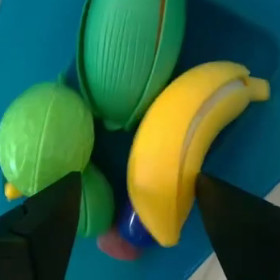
With the gripper as reference, the yellow plastic banana at x=179, y=151 sits to the right.
For pointing at the yellow plastic banana at x=179, y=151, the required shift in the wrist image is up.
